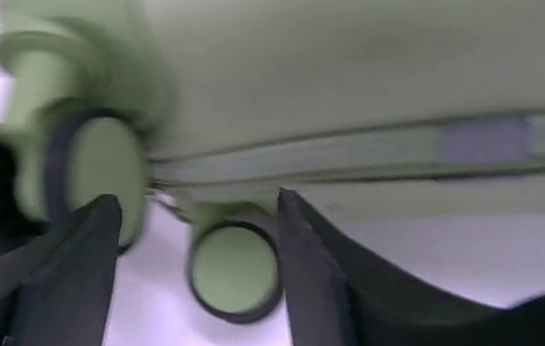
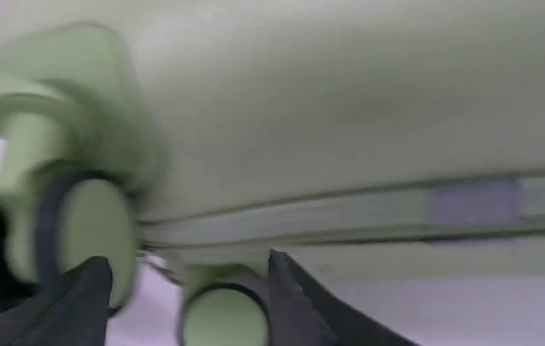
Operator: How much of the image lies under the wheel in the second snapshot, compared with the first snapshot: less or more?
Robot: less
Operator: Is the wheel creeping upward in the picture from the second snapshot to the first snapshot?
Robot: yes
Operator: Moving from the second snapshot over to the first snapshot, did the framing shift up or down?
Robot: down
